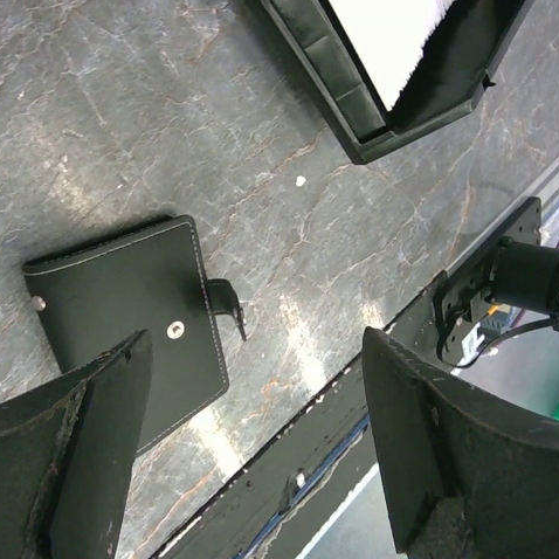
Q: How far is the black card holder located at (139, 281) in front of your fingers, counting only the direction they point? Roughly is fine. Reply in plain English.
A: Looking down the gripper's axis, the fingertips are behind the black card holder located at (139, 281) by 5 cm.
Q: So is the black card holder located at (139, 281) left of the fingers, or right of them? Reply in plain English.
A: To center on the black card holder located at (139, 281), the arm must translate left.
